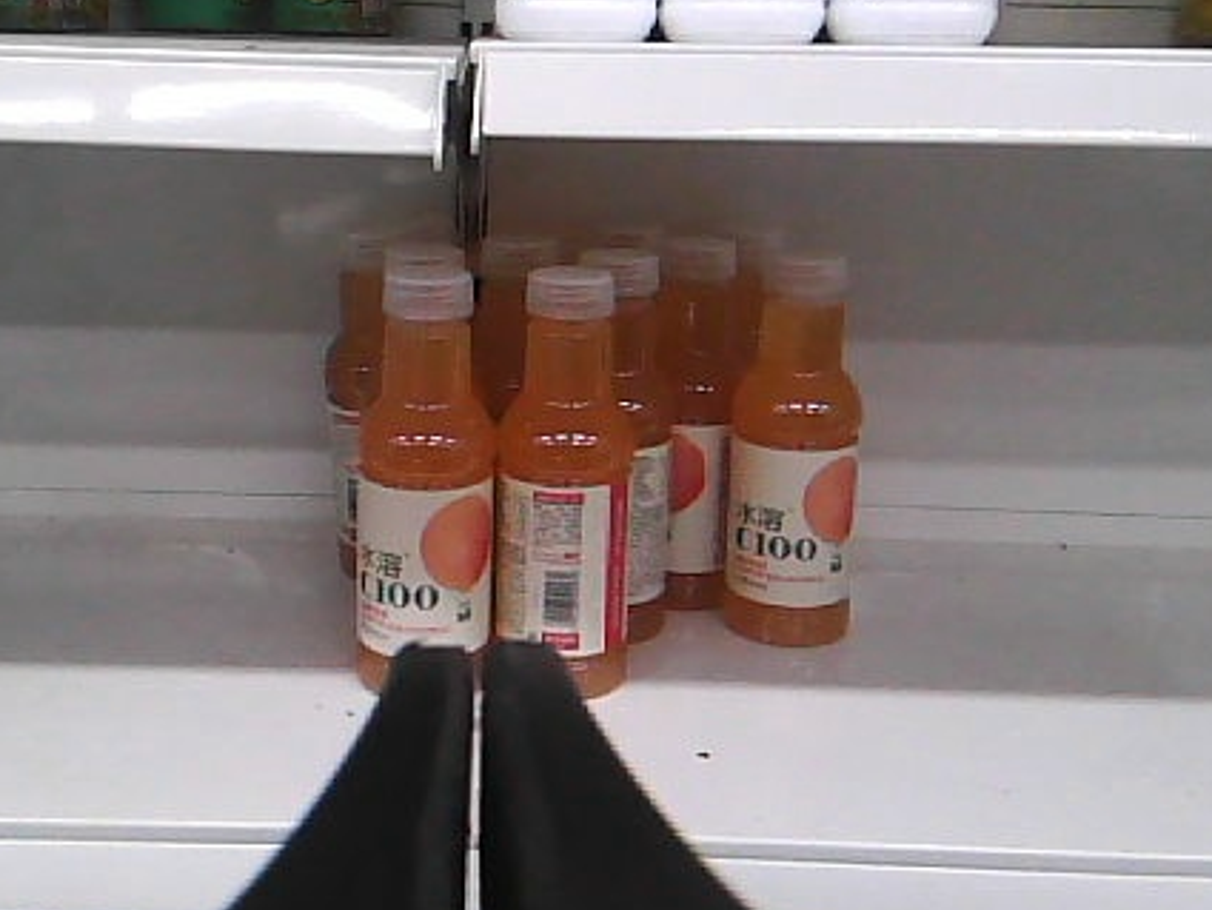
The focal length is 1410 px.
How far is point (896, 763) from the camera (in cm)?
60.4
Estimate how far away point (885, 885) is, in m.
0.535
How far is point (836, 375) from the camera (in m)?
0.689
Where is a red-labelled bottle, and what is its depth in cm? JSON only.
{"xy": [794, 469], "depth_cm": 68.7}
